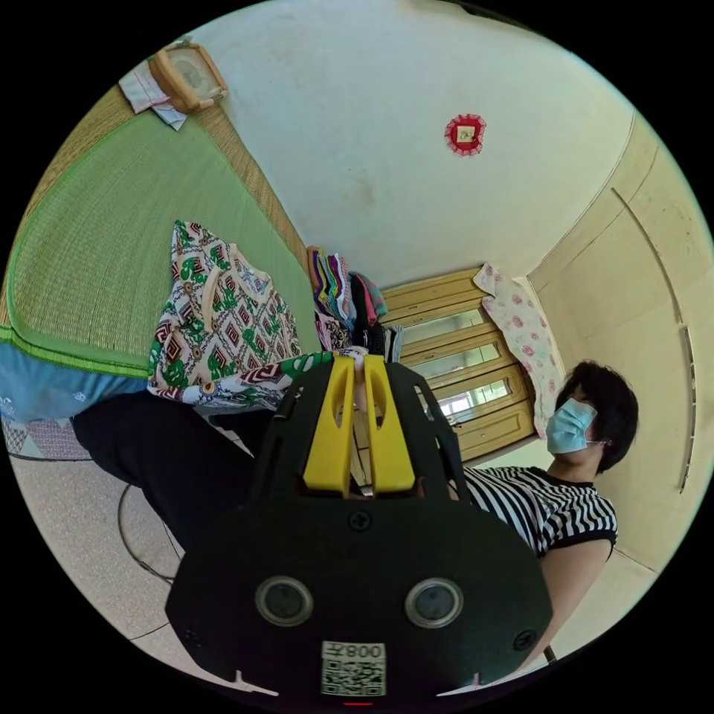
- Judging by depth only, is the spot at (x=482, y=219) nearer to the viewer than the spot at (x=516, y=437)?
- Yes.
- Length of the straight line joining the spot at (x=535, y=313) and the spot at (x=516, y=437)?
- About 8.4ft.
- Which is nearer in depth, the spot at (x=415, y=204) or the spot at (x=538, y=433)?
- The spot at (x=415, y=204).
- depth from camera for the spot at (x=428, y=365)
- About 12.5ft.
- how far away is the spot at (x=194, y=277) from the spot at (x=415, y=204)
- About 8.6ft.
